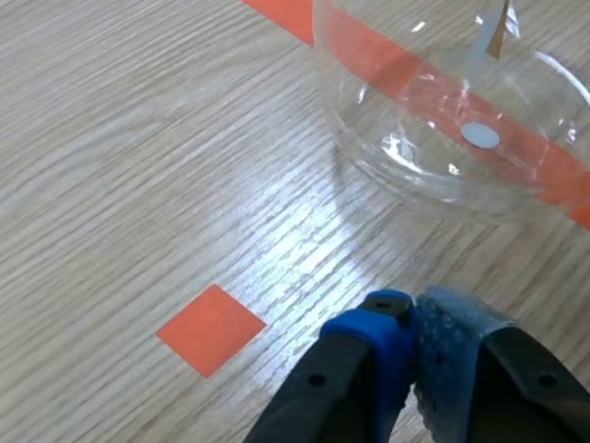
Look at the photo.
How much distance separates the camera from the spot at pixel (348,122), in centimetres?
19
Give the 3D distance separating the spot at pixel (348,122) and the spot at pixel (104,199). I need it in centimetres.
7
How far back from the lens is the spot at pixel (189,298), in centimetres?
16
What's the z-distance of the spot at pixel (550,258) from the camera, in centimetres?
15
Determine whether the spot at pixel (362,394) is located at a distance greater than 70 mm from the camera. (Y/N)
Y
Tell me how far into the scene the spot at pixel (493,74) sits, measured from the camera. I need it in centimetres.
19
